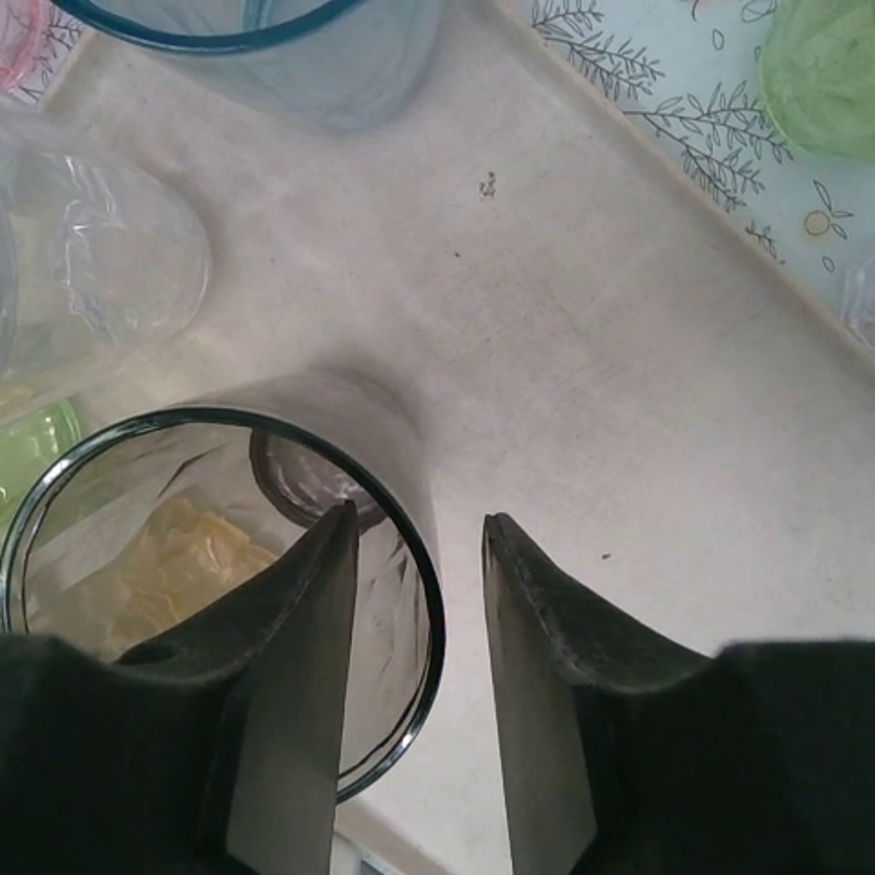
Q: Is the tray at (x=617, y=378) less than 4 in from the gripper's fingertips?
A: no
